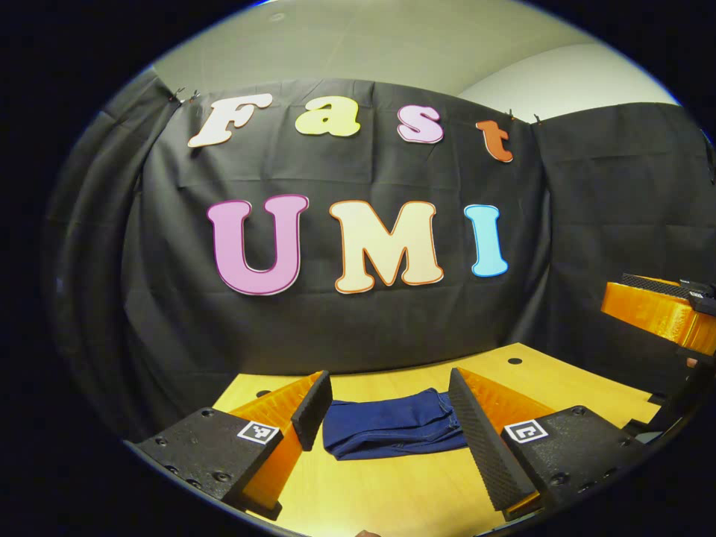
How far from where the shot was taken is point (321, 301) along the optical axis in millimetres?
684

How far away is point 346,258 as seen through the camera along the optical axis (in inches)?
26.89

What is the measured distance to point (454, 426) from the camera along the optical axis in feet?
1.102

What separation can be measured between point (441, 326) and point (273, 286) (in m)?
0.569

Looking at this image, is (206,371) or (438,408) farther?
(206,371)

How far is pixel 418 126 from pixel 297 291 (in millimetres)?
784

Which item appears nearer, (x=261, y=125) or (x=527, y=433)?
(x=527, y=433)

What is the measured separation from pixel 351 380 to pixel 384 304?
30.8 centimetres

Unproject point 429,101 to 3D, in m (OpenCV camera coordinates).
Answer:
(0.265, -0.796, 0.732)

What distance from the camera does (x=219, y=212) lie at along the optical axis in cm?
59.4

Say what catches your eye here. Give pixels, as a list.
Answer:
- wooden table (391,491)
- dark blue jeans (391,427)

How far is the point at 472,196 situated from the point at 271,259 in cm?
72.5

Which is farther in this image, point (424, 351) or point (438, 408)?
point (424, 351)

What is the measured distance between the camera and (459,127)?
30.05 inches

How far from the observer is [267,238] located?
2.077 ft

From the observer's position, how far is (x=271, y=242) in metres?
0.638

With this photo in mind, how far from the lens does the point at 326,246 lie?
0.670 m

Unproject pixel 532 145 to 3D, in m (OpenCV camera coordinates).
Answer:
(0.900, -0.767, 0.857)
